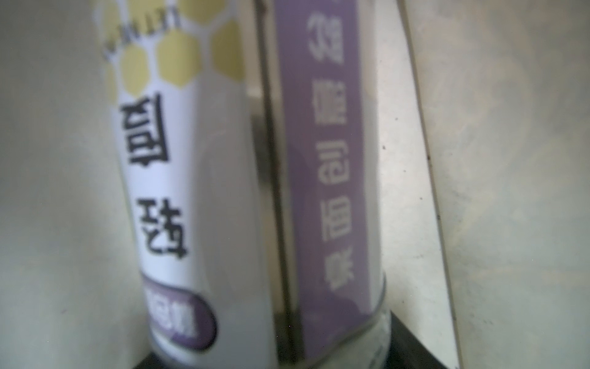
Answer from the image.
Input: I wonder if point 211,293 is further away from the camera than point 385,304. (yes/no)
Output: no
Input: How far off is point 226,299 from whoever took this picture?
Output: roughly 1.9 inches
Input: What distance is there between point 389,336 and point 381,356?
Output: roughly 0.3 inches
